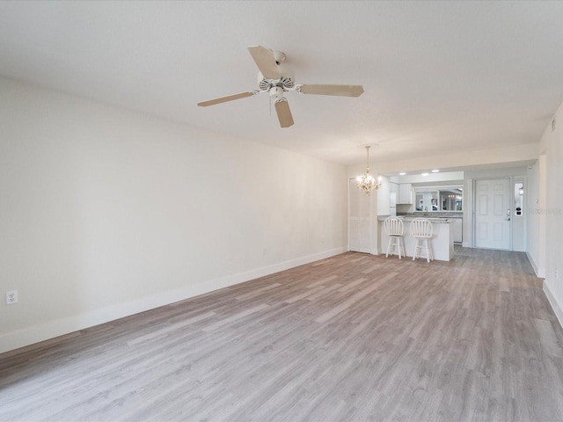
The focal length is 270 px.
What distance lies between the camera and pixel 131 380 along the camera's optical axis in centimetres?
196

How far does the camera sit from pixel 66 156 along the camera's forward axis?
274 centimetres

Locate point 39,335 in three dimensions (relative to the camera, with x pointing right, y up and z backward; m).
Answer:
(-2.32, -1.19, -2.54)

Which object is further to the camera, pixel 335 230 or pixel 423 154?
pixel 335 230

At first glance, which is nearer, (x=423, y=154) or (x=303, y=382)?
(x=303, y=382)

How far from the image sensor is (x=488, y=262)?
5871 millimetres

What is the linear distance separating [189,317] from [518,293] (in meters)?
4.57

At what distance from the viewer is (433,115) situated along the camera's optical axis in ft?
11.0

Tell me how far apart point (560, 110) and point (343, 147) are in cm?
291

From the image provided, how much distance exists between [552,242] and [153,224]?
529cm

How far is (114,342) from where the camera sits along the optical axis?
99.2 inches

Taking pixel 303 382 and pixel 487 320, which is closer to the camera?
pixel 303 382

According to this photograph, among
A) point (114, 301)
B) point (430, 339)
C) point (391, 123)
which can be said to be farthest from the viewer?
point (391, 123)

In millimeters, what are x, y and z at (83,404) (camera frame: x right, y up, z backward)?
(-1290, -1261, -1726)

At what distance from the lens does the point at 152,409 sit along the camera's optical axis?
5.49 feet

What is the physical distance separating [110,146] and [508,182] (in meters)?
9.17

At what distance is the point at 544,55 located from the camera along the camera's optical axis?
2066 millimetres

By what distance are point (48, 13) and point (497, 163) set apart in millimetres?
6610

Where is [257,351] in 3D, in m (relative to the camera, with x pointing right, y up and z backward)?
(-0.21, -1.24, -2.35)

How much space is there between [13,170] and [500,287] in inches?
249

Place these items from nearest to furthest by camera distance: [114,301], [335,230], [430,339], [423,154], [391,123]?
[430,339] < [114,301] < [391,123] < [423,154] < [335,230]

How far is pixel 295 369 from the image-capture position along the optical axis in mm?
2072

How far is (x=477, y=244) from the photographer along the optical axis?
7.79 m
